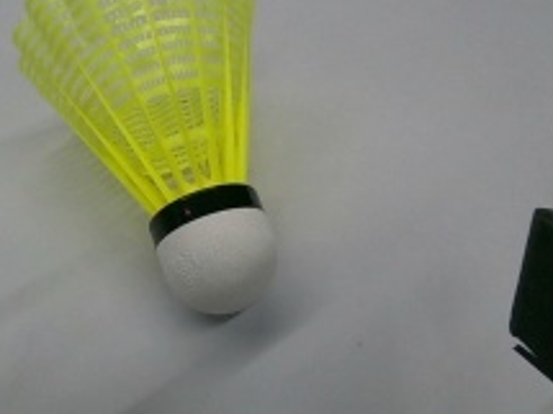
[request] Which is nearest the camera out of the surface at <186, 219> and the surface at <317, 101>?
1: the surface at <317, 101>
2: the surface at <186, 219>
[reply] 2
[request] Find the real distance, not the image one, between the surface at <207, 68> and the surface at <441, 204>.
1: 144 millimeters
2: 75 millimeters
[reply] 2
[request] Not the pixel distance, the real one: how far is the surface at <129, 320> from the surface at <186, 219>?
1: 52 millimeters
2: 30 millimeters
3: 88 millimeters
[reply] 2
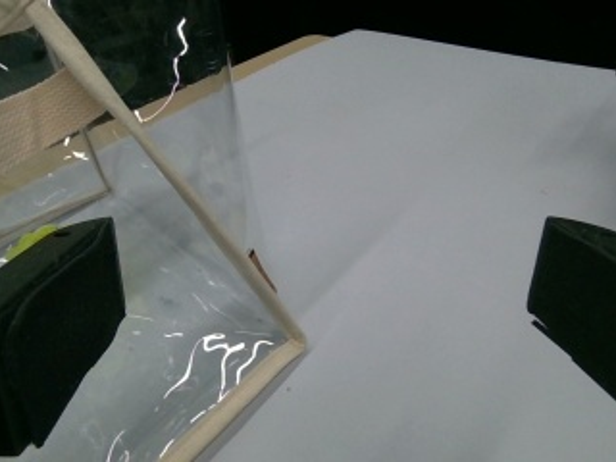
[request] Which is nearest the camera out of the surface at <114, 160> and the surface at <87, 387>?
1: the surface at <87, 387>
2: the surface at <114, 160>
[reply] 1
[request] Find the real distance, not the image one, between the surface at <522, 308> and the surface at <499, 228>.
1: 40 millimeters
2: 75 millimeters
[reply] 2
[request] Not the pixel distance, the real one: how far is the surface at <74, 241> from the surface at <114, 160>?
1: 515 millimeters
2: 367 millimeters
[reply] 2
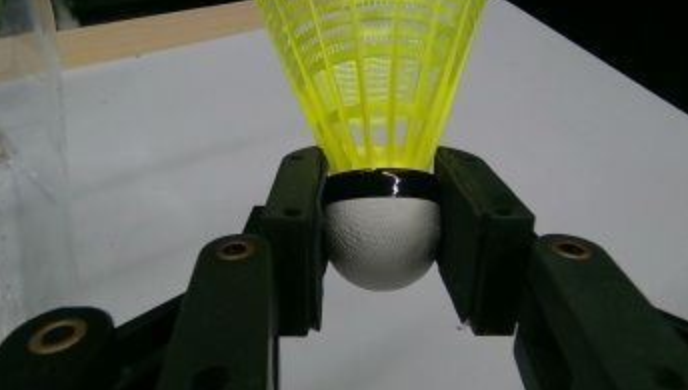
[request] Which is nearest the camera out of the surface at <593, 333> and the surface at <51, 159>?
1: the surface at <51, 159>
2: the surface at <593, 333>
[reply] 2
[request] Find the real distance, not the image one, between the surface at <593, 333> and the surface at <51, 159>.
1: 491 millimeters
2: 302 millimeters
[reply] 2
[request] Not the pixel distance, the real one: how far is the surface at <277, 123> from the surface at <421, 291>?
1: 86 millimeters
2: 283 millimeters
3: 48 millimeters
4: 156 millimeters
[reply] 4
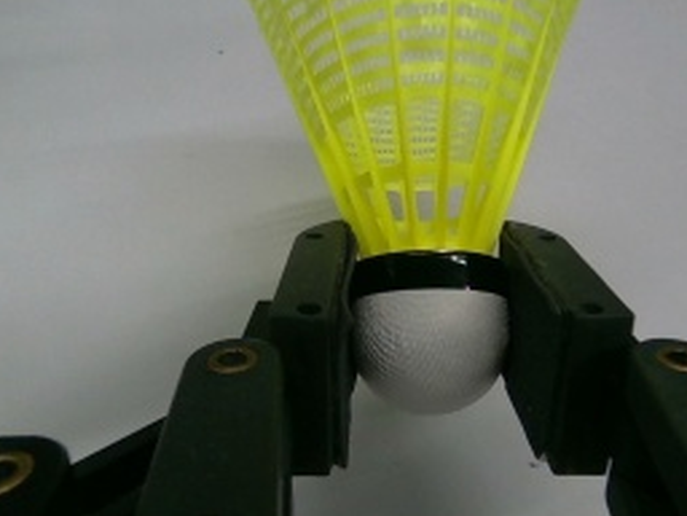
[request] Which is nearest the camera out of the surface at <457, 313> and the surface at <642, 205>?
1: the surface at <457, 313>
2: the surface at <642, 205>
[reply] 1
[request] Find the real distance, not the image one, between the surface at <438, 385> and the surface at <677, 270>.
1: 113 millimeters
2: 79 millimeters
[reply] 1
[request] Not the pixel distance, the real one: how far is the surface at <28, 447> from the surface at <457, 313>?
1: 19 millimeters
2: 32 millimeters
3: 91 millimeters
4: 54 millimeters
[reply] 4
